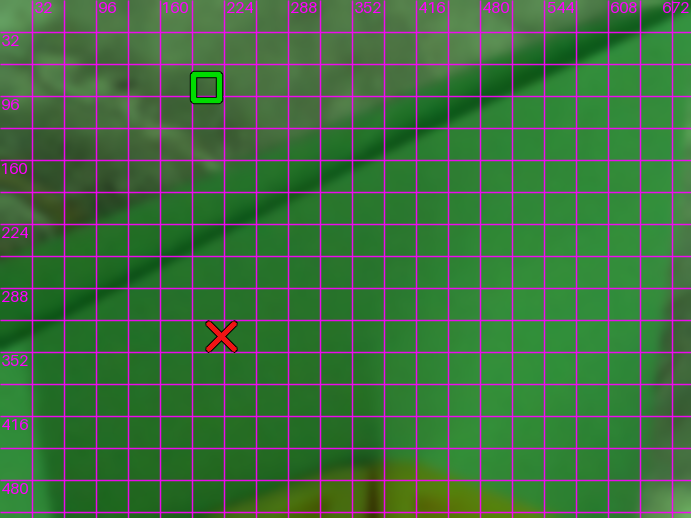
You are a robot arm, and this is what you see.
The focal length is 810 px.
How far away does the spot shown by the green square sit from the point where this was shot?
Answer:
approximately 0.062 meters
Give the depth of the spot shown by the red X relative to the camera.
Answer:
approximately 0.071 meters
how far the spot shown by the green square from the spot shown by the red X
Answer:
approximately 0.022 meters
